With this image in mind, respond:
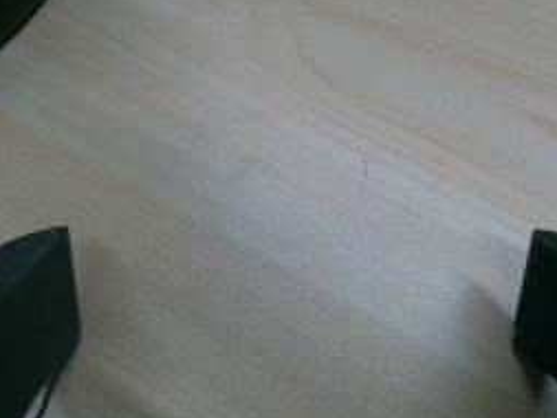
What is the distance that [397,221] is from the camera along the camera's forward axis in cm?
13.0

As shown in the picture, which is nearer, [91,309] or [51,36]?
[91,309]

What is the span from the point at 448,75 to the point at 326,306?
0.087 metres

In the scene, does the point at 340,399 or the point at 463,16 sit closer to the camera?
the point at 340,399

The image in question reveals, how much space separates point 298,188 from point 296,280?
2.7 centimetres

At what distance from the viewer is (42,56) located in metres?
0.156

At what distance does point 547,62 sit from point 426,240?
3.16 inches

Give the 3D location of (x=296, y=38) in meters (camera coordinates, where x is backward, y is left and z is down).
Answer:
(-0.162, -0.006, -0.057)

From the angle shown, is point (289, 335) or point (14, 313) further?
point (289, 335)

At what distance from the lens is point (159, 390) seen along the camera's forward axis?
10.7cm

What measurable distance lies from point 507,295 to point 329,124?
0.220 ft

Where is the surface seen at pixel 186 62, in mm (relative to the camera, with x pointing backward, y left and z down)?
(-156, 30, -48)

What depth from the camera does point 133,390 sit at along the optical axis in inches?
4.21

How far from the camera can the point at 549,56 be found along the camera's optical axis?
6.32 inches

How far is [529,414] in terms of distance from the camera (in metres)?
0.108

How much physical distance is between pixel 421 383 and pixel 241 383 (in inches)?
1.61

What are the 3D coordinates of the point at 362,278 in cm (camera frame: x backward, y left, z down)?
(-12.2, -2.1, 1.8)

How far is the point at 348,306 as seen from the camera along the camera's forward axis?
0.118 m

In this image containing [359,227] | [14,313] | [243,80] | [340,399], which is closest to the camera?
[14,313]

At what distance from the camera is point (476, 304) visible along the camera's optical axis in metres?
0.119

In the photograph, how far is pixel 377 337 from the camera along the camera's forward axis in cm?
11.5

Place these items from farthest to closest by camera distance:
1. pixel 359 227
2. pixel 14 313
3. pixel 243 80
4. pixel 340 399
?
pixel 243 80, pixel 359 227, pixel 340 399, pixel 14 313
